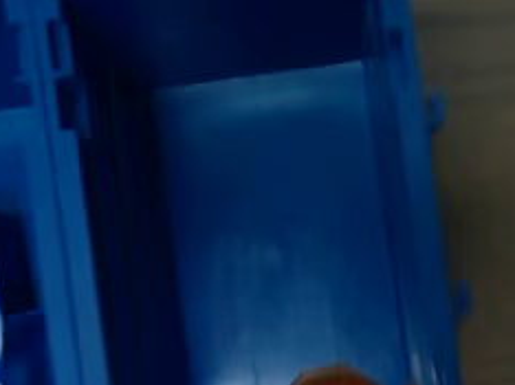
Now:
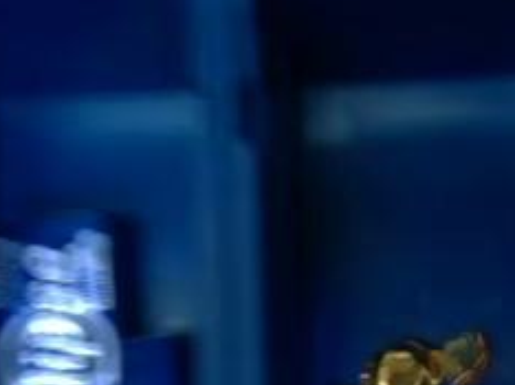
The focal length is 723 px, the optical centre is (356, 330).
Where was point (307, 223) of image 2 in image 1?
[167, 205]
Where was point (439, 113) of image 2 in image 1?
[273, 99]
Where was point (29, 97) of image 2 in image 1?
out of view
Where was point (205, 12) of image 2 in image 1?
[25, 30]
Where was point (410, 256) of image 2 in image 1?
[260, 225]
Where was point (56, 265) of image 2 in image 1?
out of view
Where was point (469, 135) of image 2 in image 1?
[301, 116]
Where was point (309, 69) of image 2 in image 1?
[150, 71]
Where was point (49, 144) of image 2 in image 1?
out of view
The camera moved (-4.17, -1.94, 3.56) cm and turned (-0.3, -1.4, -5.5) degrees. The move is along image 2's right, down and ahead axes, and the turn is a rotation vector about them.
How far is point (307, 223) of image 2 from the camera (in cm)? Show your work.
Match in image 1: (167, 205)
Lens distortion: small
With the camera's turn undone = (167, 205) rotated by (0.3, 1.4, 5.5) degrees = (198, 185)
Disparity in x = 198 - 307 = -109 px
Pixels from centre = 198 - 356 = -158 px
Depth = (focal length * move right - pixels from centre * move ahead) / disparity = (723 * (-4.17) - (-158) * 3.56) / (-109) = (-3014.91 - (-562.48)) / (-109) = -2452.43 / (-109) = 22.5 cm
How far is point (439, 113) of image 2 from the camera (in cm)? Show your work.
Match in image 1: (273, 99)
Lens distortion: small
With the camera's turn undone = (273, 99) rotated by (0.3, 1.4, 5.5) degrees = (313, 89)
Disparity in x = 313 - 439 = -126 px
Pixels from centre = 313 - 356 = -43 px
Depth = (focal length * move right - pixels from centre * move ahead) / disparity = (723 * (-4.17) - (-43) * 3.56) / (-126) = (-3014.91 - (-153.08)) / (-126) = -2861.83 / (-126) = 22.7 cm
